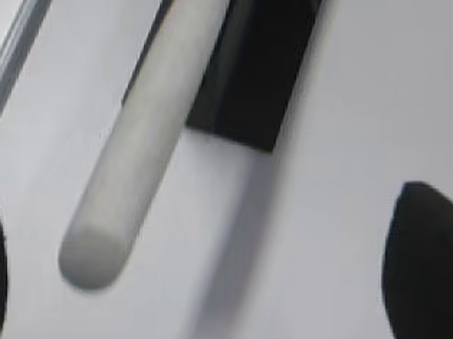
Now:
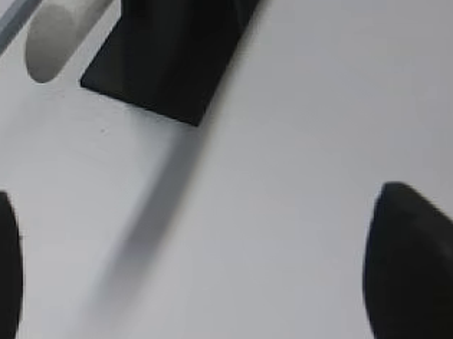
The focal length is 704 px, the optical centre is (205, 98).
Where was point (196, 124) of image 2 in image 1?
[270, 148]
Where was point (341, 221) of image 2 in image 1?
hidden
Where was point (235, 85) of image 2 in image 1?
[310, 90]
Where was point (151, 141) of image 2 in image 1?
[215, 180]
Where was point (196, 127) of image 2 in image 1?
[270, 152]
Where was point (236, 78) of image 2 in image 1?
[311, 80]
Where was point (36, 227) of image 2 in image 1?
[96, 307]
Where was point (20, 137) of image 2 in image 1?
[61, 187]
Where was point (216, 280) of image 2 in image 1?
out of view
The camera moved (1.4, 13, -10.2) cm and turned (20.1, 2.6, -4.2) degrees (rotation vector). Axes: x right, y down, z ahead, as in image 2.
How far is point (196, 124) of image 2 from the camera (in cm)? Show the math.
Match in image 1: (270, 148)
Lens distortion: small
Without the rotation = (270, 148) rotated by (-20.1, -2.6, 4.2) degrees = (228, 417)
Parallax in y = 417 - 124 = 293 px
Pixels from centre = 417 - 98 = 319 px
Depth = (focal length × move down - pixels from centre × move ahead) / parallax = (704 × 13 - 319 × (-10.2)) / 293 = (9152 - (-3253.8)) / 293 = 12405.8 / 293 = 42.3 cm
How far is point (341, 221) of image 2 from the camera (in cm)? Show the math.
Match in image 1: hidden, so can't triangulate
Depth ≈ 38.5 cm
